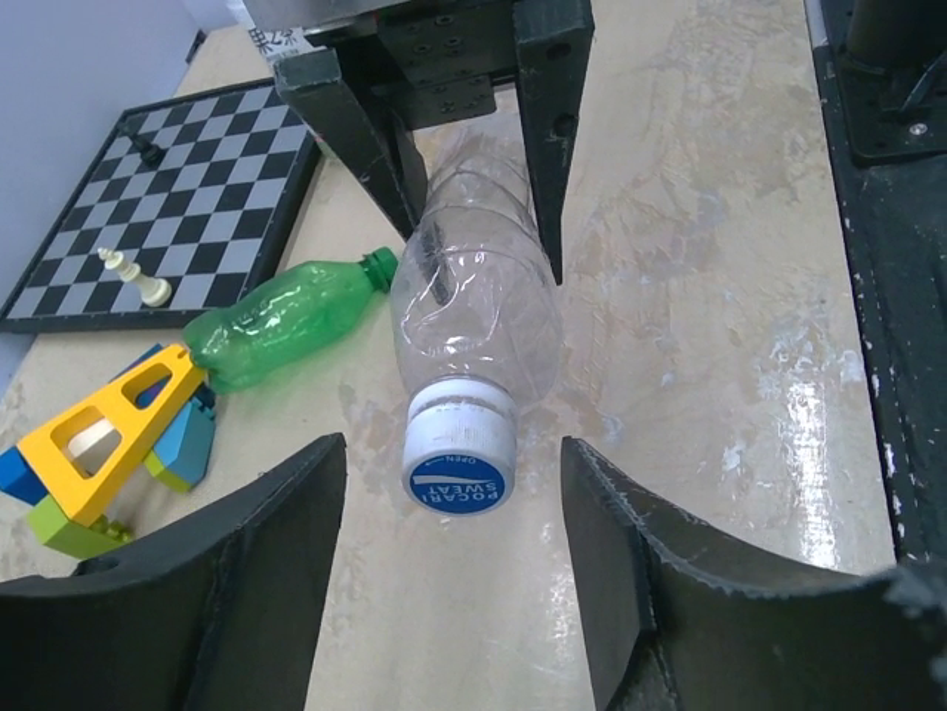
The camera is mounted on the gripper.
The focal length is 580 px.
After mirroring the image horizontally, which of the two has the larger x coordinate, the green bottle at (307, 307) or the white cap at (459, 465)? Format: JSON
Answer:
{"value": "the green bottle"}
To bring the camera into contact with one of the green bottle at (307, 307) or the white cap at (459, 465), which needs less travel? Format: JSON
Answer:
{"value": "the white cap"}
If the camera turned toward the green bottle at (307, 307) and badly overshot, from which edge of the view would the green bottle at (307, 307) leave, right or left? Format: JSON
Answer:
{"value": "right"}
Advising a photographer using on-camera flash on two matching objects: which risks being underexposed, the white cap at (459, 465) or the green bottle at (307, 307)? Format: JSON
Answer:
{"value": "the green bottle"}
